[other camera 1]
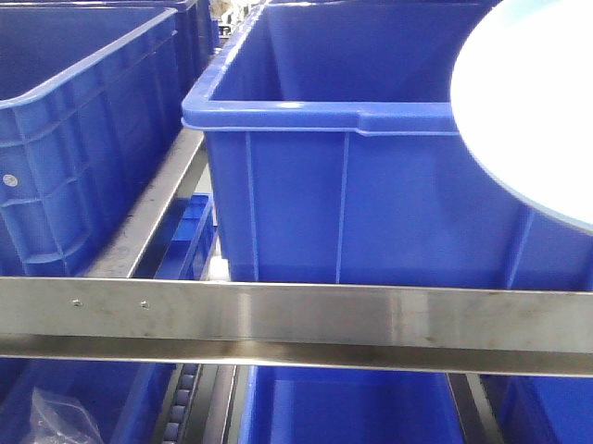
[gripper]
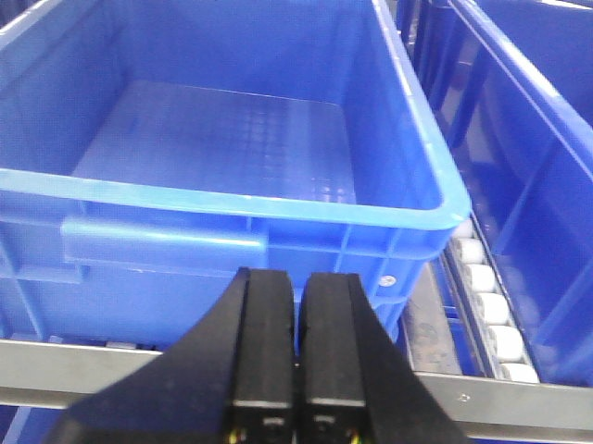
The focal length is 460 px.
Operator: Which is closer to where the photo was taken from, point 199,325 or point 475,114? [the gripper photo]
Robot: point 199,325
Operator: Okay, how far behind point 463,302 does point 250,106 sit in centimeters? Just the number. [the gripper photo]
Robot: 18.0
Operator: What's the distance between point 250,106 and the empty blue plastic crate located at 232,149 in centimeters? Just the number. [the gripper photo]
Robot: 9.9
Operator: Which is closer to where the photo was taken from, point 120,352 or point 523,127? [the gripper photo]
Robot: point 120,352
